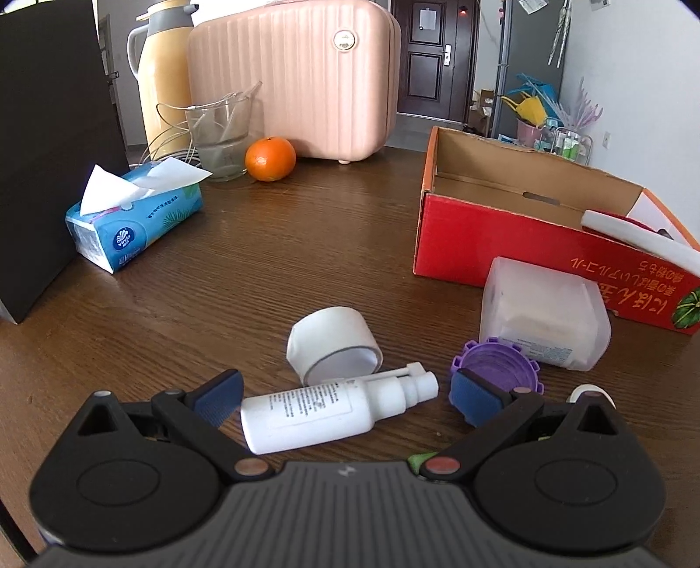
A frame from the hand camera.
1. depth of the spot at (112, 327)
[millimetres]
203 mm
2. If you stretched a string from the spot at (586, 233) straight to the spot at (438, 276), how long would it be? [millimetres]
118 mm
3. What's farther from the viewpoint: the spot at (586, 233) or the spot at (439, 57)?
the spot at (439, 57)
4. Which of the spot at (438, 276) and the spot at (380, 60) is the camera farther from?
the spot at (380, 60)
